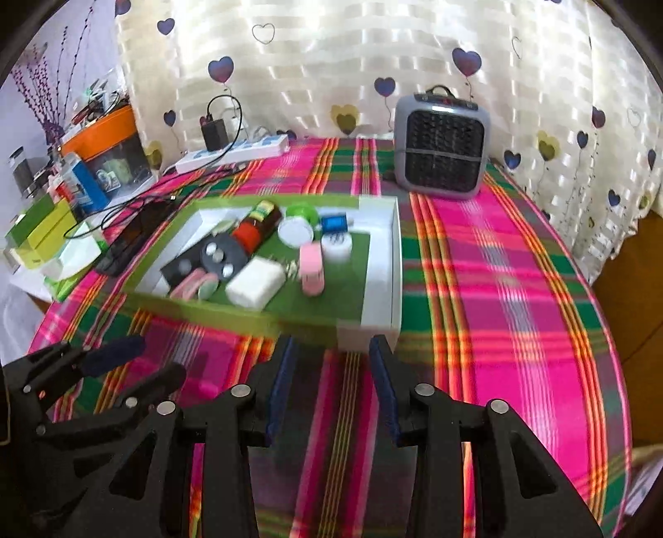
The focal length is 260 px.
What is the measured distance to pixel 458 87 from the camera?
36.1 cm

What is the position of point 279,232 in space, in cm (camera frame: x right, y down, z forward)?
(-4.6, -4.2, 23.1)

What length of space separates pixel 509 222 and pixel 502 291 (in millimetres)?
133

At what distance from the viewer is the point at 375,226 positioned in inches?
10.05

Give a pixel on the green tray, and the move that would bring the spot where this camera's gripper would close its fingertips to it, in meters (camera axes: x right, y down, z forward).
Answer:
(232, 317), offset (-0.065, -0.010, 0.029)

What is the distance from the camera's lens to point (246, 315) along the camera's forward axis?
15.3 centimetres

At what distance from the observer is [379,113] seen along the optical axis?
0.440m

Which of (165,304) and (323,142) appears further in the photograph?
(323,142)

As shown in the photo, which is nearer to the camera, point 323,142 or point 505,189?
point 505,189

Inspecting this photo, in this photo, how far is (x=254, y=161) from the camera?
43.2cm

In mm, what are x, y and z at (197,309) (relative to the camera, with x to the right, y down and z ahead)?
(-93, 22, 162)

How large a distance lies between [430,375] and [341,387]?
5.9 cm

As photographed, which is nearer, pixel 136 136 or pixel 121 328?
pixel 121 328

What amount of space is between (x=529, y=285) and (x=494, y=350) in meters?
0.092

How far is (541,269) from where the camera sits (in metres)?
0.203

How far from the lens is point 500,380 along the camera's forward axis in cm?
13.9

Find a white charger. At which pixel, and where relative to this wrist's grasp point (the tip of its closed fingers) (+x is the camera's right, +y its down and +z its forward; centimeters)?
[255,286], offset (-5.7, -3.0, 5.8)

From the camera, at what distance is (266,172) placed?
38.5 centimetres
